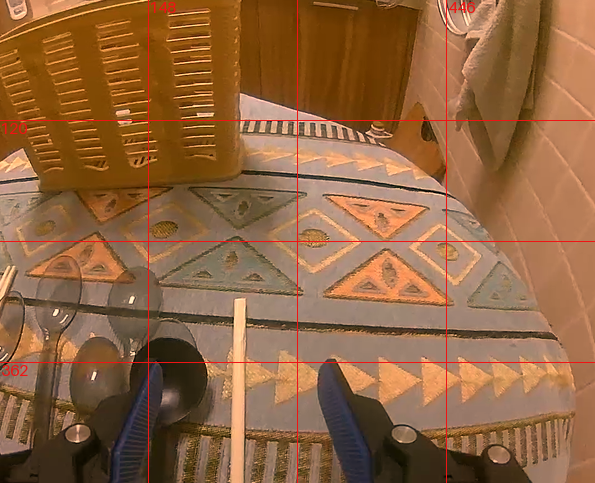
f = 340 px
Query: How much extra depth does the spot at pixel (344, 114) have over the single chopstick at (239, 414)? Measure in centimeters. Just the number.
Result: 108.0
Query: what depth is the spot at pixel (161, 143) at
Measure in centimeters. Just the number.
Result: 22.8
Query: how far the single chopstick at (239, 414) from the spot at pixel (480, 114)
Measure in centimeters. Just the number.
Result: 50.6
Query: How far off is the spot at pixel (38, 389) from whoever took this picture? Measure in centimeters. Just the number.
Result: 13.6
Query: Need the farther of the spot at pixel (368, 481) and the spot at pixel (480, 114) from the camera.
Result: spot at pixel (480, 114)
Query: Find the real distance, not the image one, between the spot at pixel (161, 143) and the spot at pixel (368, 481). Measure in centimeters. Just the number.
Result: 23.9
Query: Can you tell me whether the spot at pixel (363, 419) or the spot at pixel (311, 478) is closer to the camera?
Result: spot at pixel (363, 419)
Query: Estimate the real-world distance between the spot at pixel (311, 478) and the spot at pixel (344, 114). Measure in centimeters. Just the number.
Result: 125.8
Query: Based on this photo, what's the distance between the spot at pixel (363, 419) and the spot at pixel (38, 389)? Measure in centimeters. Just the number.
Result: 17.6
